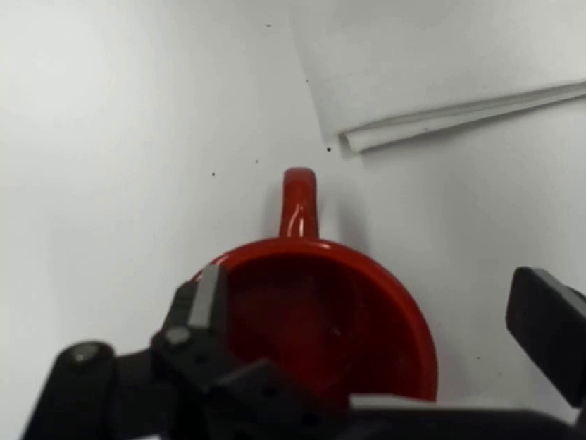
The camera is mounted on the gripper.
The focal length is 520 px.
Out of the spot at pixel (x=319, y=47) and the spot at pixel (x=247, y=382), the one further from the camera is the spot at pixel (x=319, y=47).
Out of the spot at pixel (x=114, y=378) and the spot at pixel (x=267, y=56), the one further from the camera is the spot at pixel (x=267, y=56).
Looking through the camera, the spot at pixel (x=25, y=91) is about 24 centimeters away.
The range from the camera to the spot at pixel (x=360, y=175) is 24 centimeters.
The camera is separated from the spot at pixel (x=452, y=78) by 23 centimeters.
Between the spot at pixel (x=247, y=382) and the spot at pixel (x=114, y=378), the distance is 3 centimeters.
